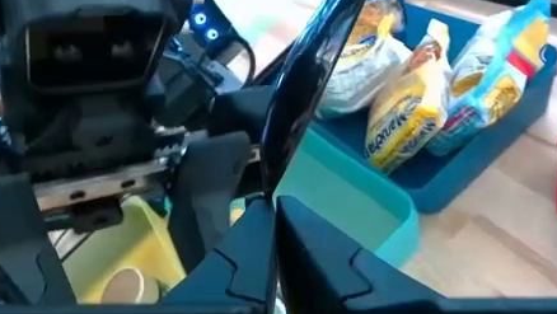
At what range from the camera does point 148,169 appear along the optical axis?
0.168 meters

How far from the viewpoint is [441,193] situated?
0.390m

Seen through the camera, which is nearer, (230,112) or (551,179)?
(230,112)

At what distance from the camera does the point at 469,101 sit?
346mm

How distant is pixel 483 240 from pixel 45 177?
1.183ft

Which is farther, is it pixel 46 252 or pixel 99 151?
pixel 99 151

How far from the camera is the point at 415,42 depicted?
1.669 feet

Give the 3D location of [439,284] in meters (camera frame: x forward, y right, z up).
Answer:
(0.379, 0.140, -0.111)

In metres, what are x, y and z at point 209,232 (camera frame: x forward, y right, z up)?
(0.155, -0.026, -0.028)

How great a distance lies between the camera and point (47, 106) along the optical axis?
0.456 ft

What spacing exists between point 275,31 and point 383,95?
35.7 cm

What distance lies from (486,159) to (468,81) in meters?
0.087

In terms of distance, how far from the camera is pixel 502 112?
35.9 cm

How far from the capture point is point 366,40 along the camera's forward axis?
1.649 feet

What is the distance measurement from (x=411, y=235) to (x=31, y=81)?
1.074ft

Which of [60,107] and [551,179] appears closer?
[60,107]

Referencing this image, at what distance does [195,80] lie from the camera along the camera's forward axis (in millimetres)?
506

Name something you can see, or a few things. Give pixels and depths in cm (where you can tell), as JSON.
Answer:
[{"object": "thin dark utensil", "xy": [316, 62]}, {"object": "blue bin", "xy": [473, 158], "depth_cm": 38.5}]
